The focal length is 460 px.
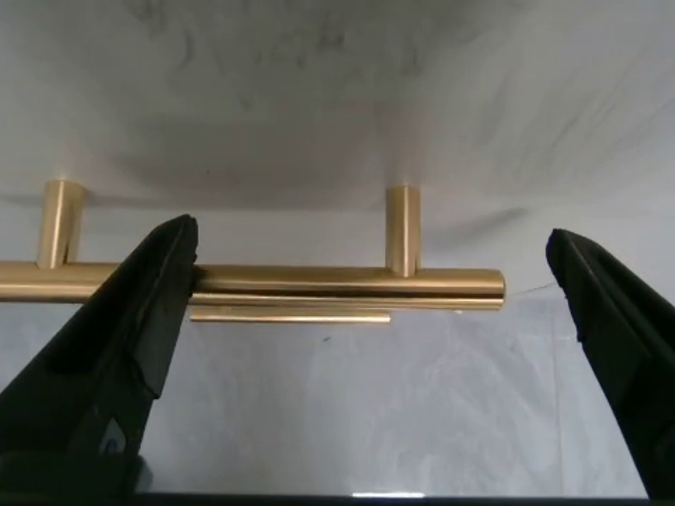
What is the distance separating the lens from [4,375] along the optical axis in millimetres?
546

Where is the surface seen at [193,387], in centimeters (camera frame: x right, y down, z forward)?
(-16.9, 15.8, 54.1)

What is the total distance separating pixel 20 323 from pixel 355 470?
1.433 ft

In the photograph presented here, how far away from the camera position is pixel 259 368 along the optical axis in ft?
1.786

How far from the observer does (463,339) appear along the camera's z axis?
550 millimetres

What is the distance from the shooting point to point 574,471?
1.712ft

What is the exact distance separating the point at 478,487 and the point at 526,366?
0.149 metres

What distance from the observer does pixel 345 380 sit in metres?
0.542

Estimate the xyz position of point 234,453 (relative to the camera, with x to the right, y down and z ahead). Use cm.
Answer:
(-11.9, 23.0, 52.8)

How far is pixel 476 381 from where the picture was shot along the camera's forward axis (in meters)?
0.541

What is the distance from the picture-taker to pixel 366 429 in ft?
1.746

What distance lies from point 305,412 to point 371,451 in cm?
8.8

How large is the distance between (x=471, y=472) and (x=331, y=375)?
0.194 meters

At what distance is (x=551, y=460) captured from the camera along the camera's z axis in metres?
0.524

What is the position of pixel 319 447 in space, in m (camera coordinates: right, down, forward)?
(-0.020, 0.224, 0.529)

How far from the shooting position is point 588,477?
0.520 meters

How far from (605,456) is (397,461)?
0.790 ft

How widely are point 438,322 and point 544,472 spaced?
0.207 metres
